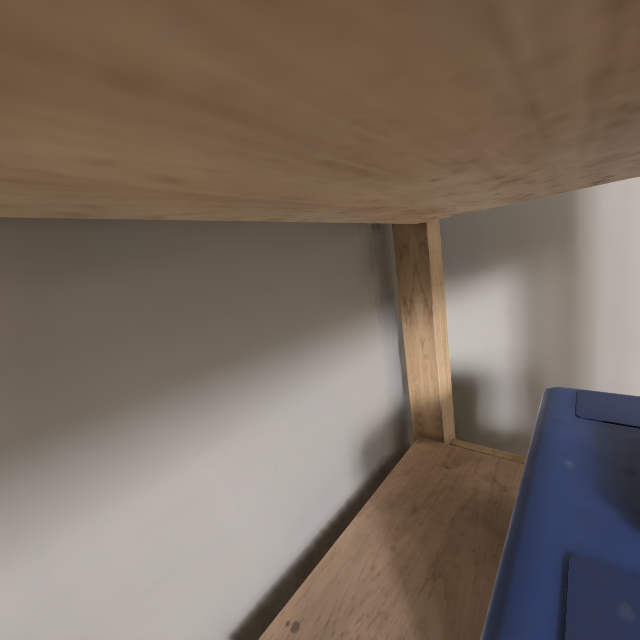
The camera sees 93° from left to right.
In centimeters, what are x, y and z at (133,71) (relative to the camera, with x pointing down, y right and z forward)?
(-5.8, -4.4, 7.1)

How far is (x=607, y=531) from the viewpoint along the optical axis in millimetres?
218

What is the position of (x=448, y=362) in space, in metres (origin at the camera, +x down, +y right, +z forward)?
(0.091, 0.275, 0.646)

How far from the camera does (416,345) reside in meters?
0.621

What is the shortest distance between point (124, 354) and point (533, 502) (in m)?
0.381

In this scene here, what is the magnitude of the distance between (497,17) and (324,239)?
0.433 metres

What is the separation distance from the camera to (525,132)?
0.153 metres

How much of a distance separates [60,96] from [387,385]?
0.654 metres

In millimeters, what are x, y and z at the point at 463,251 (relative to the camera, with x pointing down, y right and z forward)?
(-193, 404, 850)

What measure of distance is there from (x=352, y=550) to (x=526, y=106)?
0.511 meters

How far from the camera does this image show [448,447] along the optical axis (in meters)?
0.612

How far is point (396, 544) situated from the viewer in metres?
0.424

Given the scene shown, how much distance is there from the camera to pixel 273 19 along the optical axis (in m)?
0.062

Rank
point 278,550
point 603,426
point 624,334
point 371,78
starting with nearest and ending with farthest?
point 371,78 < point 603,426 < point 278,550 < point 624,334

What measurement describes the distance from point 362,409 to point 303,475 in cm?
17.6

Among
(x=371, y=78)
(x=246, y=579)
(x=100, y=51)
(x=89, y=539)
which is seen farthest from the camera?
(x=246, y=579)

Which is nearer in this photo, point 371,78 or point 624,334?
point 371,78

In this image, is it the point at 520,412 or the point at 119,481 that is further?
the point at 520,412

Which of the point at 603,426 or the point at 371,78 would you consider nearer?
the point at 371,78

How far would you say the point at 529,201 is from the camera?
0.730m

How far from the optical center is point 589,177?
324mm

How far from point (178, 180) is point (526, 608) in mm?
309

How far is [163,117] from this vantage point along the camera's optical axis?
0.300 ft
